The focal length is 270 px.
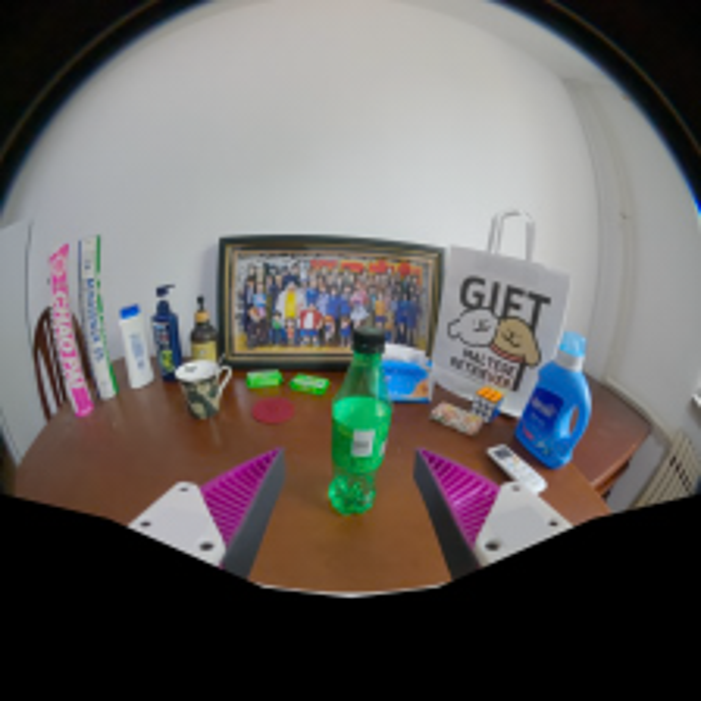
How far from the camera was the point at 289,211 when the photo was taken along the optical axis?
0.67 metres

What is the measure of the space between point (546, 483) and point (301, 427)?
1.547ft

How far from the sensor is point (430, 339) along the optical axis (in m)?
0.77

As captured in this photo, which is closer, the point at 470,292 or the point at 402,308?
the point at 470,292

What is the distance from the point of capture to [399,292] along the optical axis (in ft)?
2.41

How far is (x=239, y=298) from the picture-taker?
667 mm

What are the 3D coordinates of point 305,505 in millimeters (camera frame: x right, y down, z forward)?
(-63, 214, 329)

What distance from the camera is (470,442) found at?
1.537 ft

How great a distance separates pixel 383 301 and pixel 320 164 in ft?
1.43

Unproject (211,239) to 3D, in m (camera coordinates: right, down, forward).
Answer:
(-0.392, -0.309, 0.652)

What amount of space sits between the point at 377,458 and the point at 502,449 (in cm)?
29.5

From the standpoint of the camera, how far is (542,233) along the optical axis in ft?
2.62

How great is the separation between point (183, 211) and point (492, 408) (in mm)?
949

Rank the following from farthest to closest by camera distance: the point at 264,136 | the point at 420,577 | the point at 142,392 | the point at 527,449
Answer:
the point at 264,136 → the point at 142,392 → the point at 527,449 → the point at 420,577

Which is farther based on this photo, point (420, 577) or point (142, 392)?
point (142, 392)

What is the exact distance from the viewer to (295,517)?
1.002 feet

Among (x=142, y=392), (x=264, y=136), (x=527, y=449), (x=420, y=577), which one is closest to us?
(x=420, y=577)

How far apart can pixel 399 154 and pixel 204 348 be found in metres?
0.76

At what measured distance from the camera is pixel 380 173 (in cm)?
66.6

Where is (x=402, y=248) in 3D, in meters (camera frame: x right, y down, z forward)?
(0.137, -0.270, 0.693)

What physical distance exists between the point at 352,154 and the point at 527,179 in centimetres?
67.9

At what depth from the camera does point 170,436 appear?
0.41m

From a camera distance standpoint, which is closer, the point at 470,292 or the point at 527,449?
the point at 527,449
